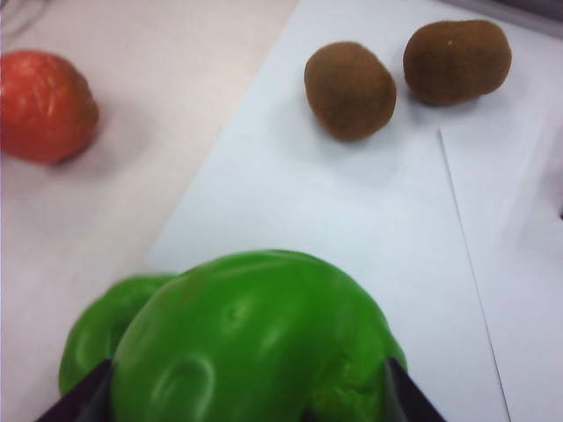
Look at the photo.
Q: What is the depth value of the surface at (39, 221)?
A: It's 0.286 metres away.
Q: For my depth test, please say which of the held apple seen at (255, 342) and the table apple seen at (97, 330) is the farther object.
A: I'd go with the table apple.
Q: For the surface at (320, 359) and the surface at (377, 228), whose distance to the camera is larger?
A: The more distant is the surface at (377, 228).
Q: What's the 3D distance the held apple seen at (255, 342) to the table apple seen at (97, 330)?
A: About 0.130 metres apart.
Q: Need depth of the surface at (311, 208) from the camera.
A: I'd estimate 0.275 metres.
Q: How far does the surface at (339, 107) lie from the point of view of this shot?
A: I'd estimate 0.267 metres.
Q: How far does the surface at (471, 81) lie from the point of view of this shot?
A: Roughly 0.274 metres.
